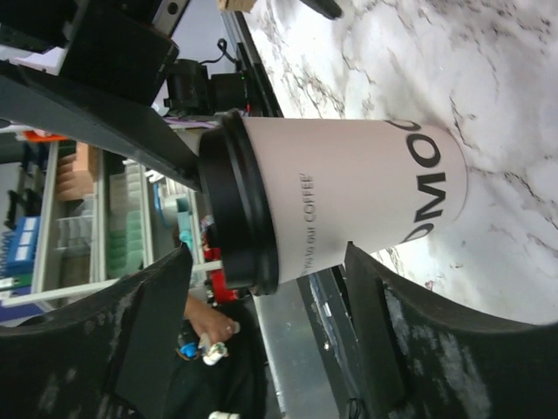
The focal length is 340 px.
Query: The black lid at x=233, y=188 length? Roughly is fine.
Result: 7 centimeters
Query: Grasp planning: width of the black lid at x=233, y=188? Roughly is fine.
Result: 2 centimeters
